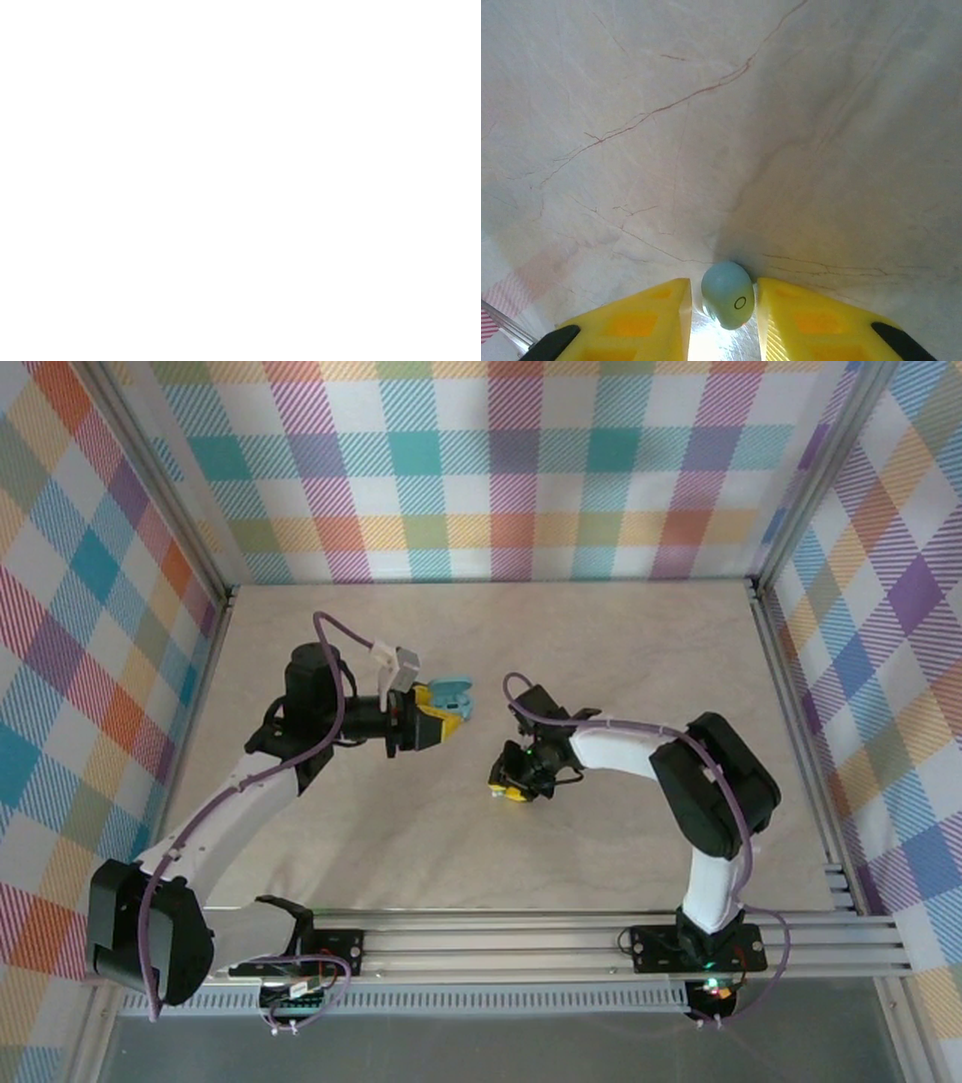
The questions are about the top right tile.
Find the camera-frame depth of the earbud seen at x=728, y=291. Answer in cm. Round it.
around 8 cm
